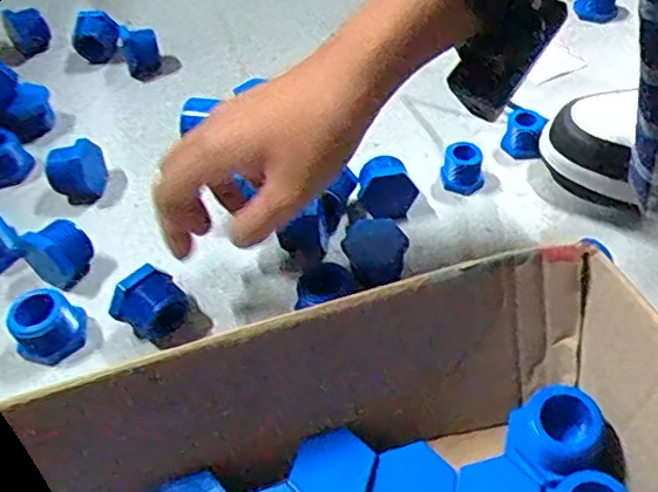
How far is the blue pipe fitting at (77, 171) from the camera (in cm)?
46.7
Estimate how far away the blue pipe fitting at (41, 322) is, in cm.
38.3
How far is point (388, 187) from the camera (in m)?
0.439
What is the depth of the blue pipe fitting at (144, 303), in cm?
38.5
